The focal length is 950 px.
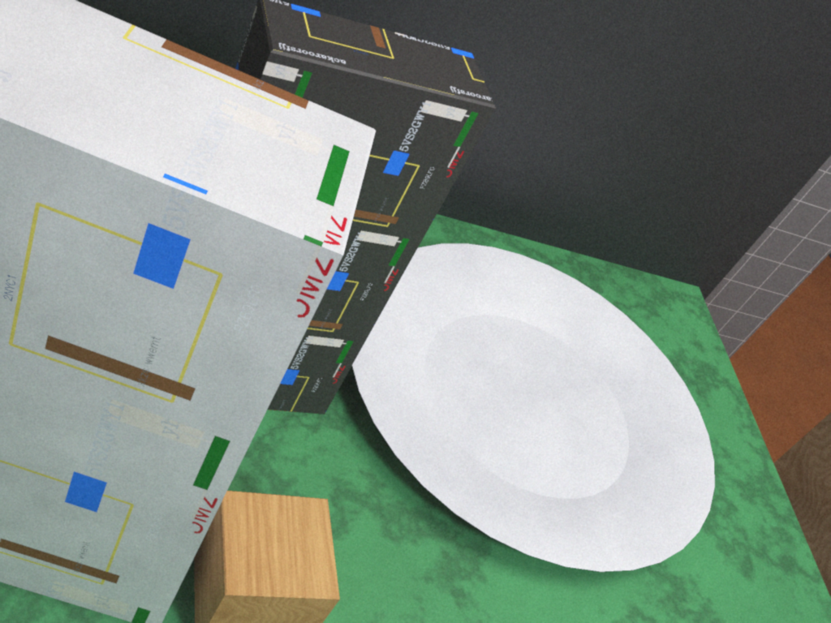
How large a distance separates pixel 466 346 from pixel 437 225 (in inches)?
4.08

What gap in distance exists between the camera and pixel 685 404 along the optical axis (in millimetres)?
541

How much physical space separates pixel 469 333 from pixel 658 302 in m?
0.171

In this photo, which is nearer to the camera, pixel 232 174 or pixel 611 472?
pixel 232 174

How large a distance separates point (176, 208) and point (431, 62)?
0.146 meters

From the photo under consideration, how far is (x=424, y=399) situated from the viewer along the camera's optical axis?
0.472m

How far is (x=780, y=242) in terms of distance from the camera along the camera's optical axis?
133.2 centimetres

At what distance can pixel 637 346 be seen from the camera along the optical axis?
22.16 inches

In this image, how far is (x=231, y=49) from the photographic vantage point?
50.3cm

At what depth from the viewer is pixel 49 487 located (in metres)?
0.294

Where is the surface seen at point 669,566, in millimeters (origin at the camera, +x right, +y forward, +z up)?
(126, 471, -126)

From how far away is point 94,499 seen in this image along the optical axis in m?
0.296

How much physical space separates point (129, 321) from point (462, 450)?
0.246m

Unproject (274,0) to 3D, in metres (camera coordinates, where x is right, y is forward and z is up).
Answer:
(-0.047, 0.320, 0.104)

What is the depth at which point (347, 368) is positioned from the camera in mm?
424

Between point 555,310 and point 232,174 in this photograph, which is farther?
point 555,310

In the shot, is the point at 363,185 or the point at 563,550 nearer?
the point at 363,185
